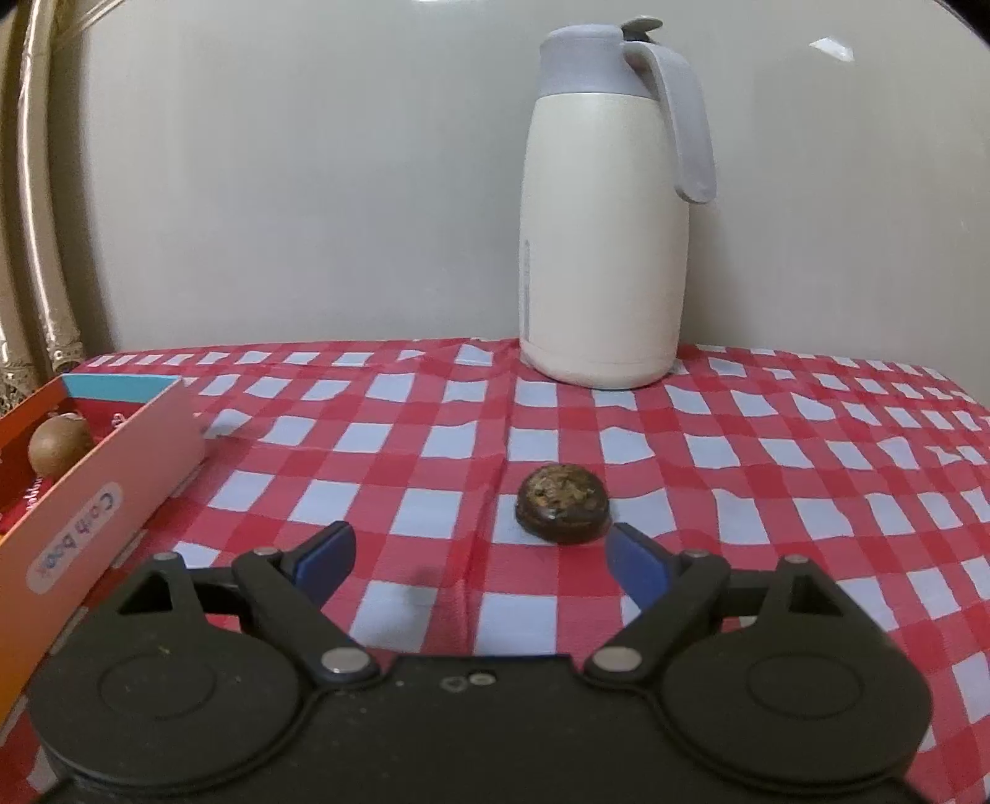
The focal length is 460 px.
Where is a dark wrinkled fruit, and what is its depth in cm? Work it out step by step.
Location: (563, 504)
Opposite edges: (516, 504), (609, 504)
Size in the image = 609 - 516 = 93 px
Actual size ≈ 4.2 cm
Depth = focal length × actual size / size in the image = 460 × 4.2 / 93 = 20.8 cm
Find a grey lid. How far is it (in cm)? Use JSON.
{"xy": [586, 67], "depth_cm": 22.8}
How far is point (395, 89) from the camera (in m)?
0.35
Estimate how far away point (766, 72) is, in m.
0.28
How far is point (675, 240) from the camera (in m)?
0.28
